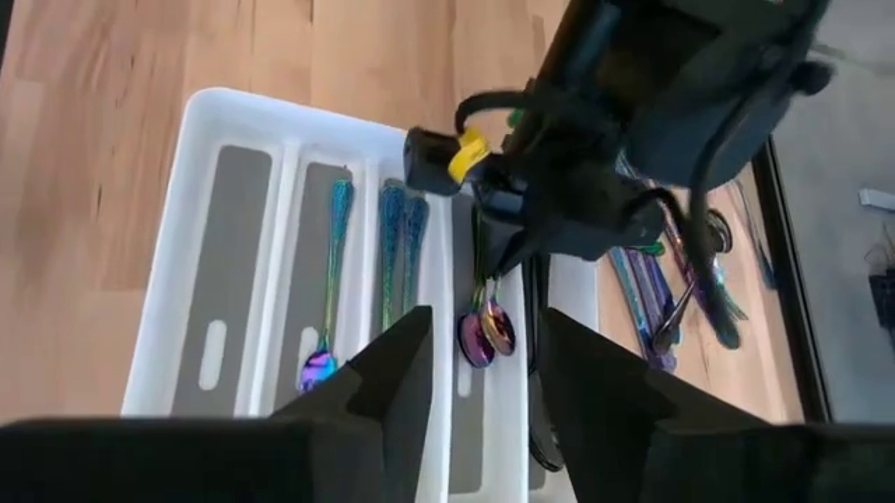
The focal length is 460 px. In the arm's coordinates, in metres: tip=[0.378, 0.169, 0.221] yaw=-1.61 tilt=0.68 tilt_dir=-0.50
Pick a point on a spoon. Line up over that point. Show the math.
Spoon: at (325, 361)
Spot straight below the gripper: (347, 346)
Error right in the image ~ -0.015 m
Error up in the image ~ -0.010 m
Image right, in the arm's axes = (cos(yaw), sin(yaw)) = (cos(-1.61), sin(-1.61)) = (-0.039, -0.999)
Image up, in the arm's axes = (-sin(yaw), cos(yaw)) = (0.999, -0.039)
Move = error right * image right + error up * image up = -0.015 * (-0.039, -0.999) + (-0.010) * (0.999, -0.039) = (-0.009, 0.015) m
New position = tip + move = (0.378, 0.169) + (-0.009, 0.015) = (0.369, 0.184) m
Length of the move = sqrt((-0.009)**2 + 0.015**2) = 0.017 m
Lined up before the move (within 0.02 m)? 0.017 < 0.02, so yes
